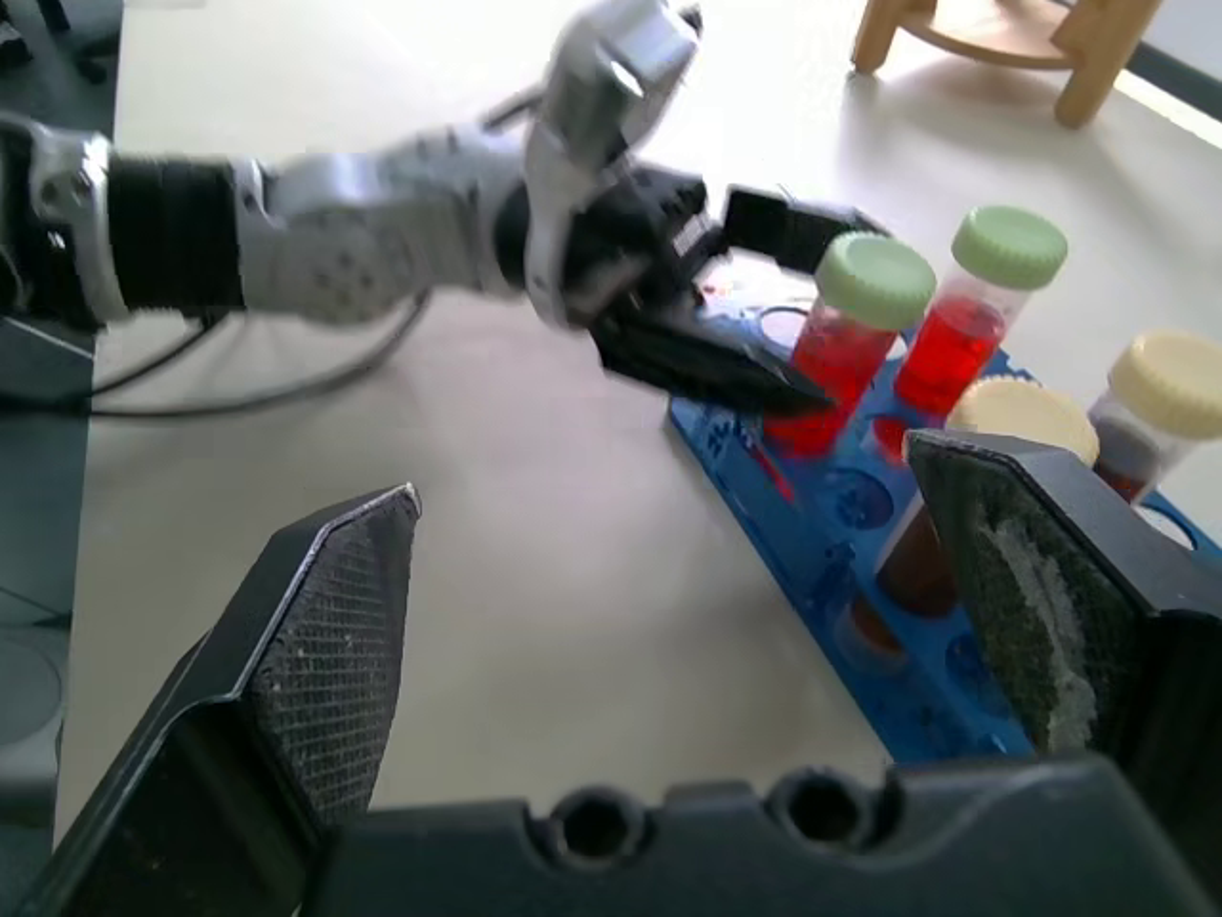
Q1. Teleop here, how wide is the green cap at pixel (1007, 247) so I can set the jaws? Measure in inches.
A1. 1.3 inches, roughly.

